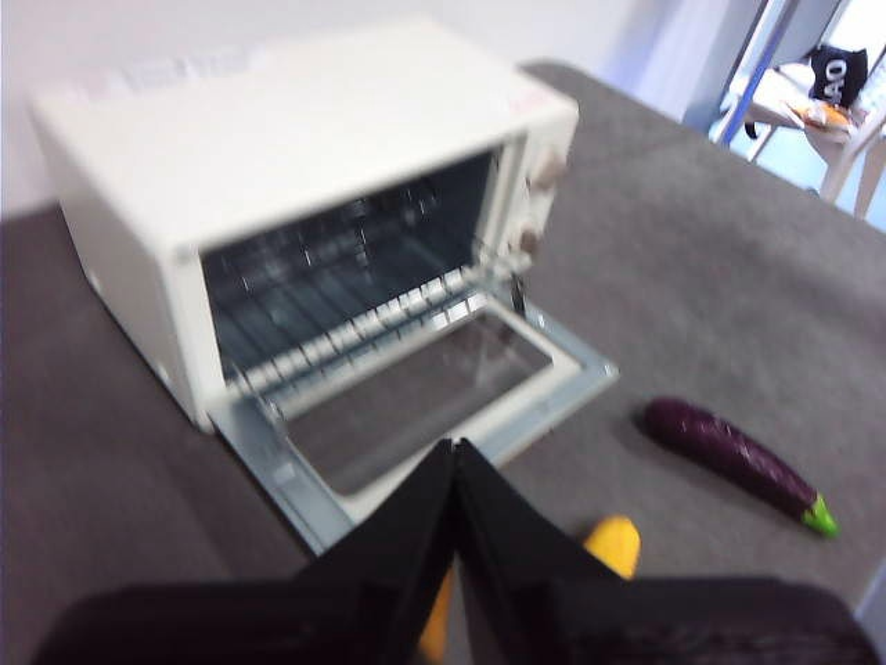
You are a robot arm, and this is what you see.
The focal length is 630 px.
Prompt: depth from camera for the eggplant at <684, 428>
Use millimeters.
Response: approx. 525 mm

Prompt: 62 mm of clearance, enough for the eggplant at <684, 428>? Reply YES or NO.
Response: YES

